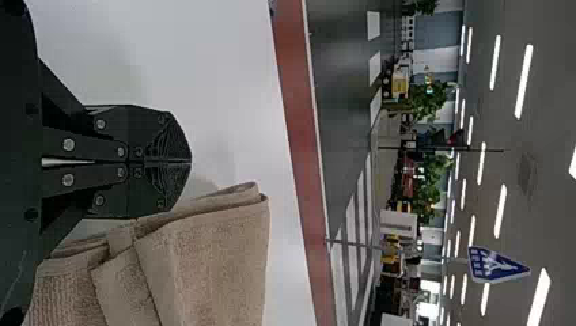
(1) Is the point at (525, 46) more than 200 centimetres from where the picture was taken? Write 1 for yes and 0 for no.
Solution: 1
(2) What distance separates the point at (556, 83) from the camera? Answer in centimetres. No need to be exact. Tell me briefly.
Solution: The depth is 397 centimetres.
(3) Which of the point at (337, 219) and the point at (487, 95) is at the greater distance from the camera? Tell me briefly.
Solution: The point at (487, 95), by depth.
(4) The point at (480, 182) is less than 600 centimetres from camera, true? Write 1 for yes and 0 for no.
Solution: 0
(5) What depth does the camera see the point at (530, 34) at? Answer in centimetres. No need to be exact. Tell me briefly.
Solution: 497 centimetres.
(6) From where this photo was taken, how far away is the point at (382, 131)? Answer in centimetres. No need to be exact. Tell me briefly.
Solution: Close to 802 centimetres.
